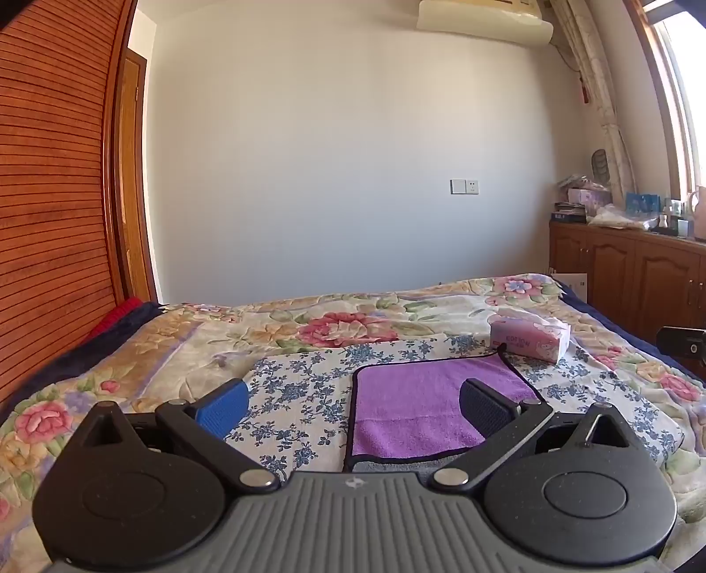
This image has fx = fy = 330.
<question>Check whether the distance from the camera to the floral quilt @ (336, 322) is below 200 cm. Return a boolean.</question>
<answer>true</answer>
<question>Can you tell if the pink tissue box @ (530, 337) is more than 20 cm away from the camera? Return a boolean.</question>
<answer>true</answer>
<question>Say how far the pink tissue box @ (530, 337) is from the floral quilt @ (336, 322). I need it in centimetres.</question>
<answer>54.3 cm</answer>
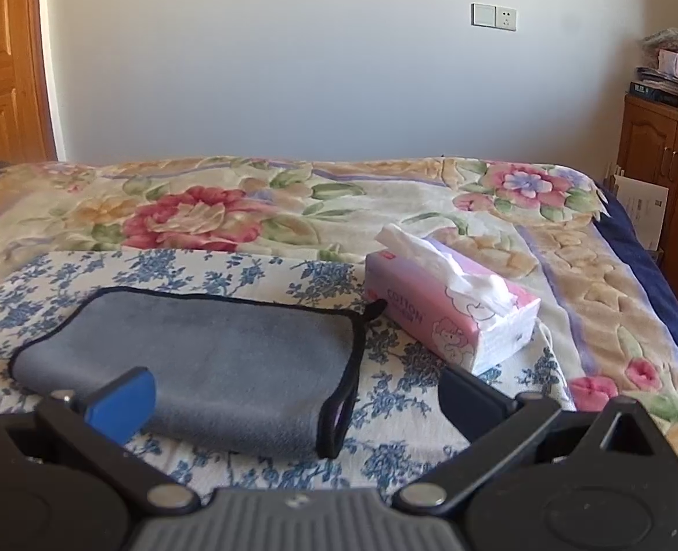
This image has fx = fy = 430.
<question>Check whether the distance from the camera to the pink tissue pack @ (448, 312) is below 70 cm. Return a boolean.</question>
<answer>true</answer>
<question>Can you tell if point (127, 470) is more than 4 cm away from the camera? Return a boolean.</question>
<answer>true</answer>
<question>Say how far point (84, 63) is from point (43, 266). I need it in centimetres.</question>
<answer>156.0 cm</answer>
